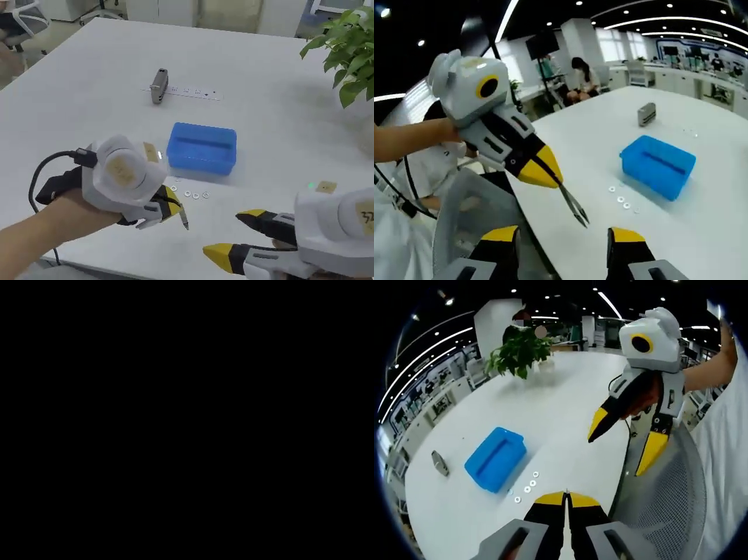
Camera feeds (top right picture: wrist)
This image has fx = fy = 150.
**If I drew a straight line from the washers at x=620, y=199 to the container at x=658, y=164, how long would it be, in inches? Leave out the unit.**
5.8

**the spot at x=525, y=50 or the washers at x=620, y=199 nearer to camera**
washers at x=620, y=199

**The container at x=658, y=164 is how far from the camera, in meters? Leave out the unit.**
0.322

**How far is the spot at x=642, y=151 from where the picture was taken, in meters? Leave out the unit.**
0.376

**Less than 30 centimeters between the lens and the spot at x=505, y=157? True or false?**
True.

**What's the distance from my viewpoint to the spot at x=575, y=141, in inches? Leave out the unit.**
20.8

